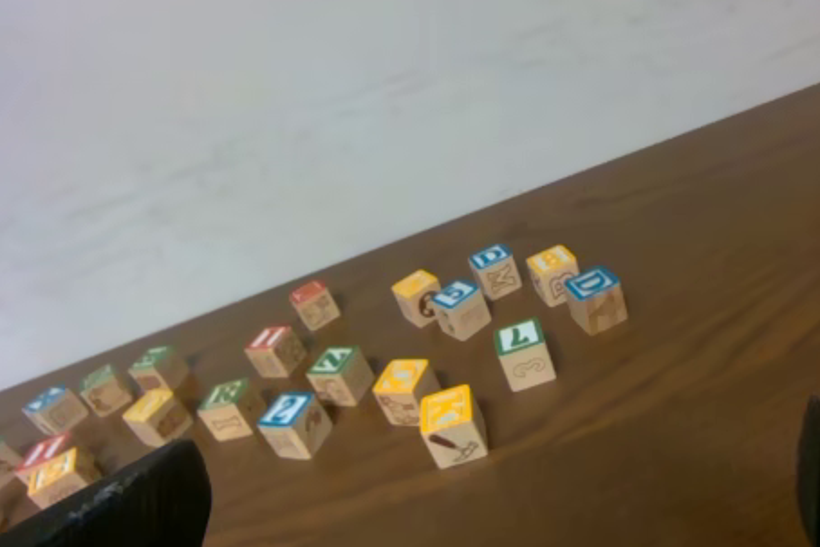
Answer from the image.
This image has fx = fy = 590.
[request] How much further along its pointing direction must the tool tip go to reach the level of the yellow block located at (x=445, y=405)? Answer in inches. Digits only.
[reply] 7.9
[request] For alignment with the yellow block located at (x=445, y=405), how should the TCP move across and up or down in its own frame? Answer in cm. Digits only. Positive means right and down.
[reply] [-2.8, 13.3]
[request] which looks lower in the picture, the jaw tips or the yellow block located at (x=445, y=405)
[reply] the jaw tips
